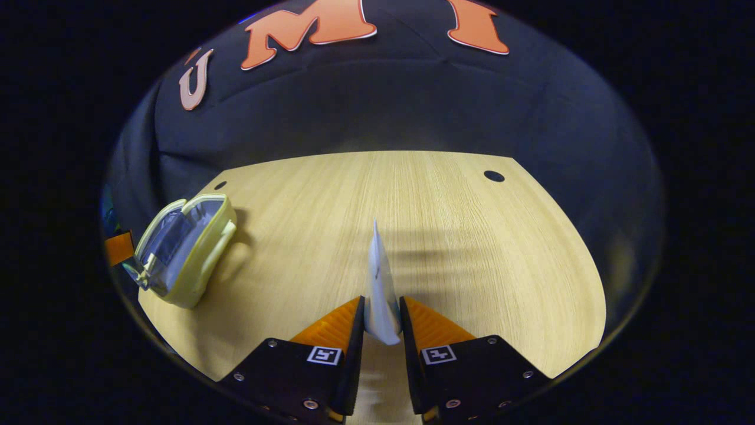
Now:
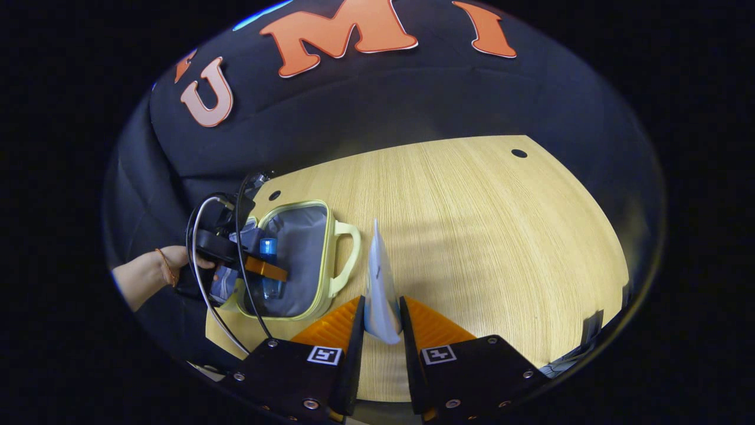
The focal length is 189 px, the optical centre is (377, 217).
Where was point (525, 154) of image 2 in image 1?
[501, 178]
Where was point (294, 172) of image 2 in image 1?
[245, 165]
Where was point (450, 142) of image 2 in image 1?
[408, 153]
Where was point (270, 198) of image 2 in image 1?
[216, 188]
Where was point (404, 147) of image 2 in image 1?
[352, 153]
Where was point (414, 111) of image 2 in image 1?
[364, 110]
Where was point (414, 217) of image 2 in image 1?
[304, 234]
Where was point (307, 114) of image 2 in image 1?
[258, 107]
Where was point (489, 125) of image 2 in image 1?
[461, 137]
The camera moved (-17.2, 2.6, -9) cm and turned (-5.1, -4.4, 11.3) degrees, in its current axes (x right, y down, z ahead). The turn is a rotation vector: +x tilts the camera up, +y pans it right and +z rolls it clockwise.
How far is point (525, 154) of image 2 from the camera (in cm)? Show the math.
Same point in image 1: (501, 178)
Lens distortion: too large to triangulate
Depth by eye ≈ 44.0 cm
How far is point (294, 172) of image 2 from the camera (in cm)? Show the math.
Same point in image 1: (245, 165)
Lens distortion: too large to triangulate
Depth by eye ≈ 68.2 cm
